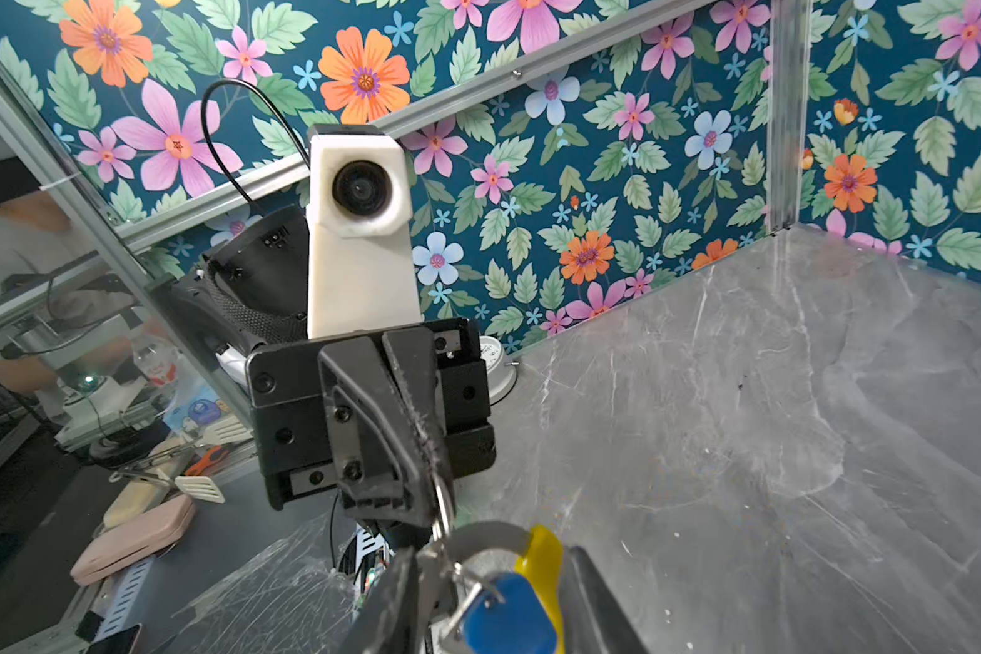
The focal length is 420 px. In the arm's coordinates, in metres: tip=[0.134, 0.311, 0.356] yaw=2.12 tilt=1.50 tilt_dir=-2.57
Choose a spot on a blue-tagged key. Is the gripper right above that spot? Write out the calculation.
Blue-tagged key: pixel (510, 633)
Spot straight below the gripper: (505, 610)
Offset right in the picture ≈ 0.001 m
Offset up in the picture ≈ -0.003 m
Picture right, in the arm's axes = (cos(yaw), sin(yaw)) = (cos(2.12), sin(2.12)) = (-0.522, 0.853)
Picture up, in the arm's axes = (-sin(yaw), cos(yaw)) = (-0.853, -0.522)
Move = offset right × picture right + offset up × picture up = 0.001 × (-0.522, 0.853) + (-0.003) × (-0.853, -0.522) = (0.002, 0.002) m
Target = tip + move = (0.134, 0.311) + (0.002, 0.002) = (0.136, 0.313) m
Length of the move = √(0.002² + 0.002²) = 0.003 m
Lined up (within 0.02 m)? 0.003 < 0.02, so yes
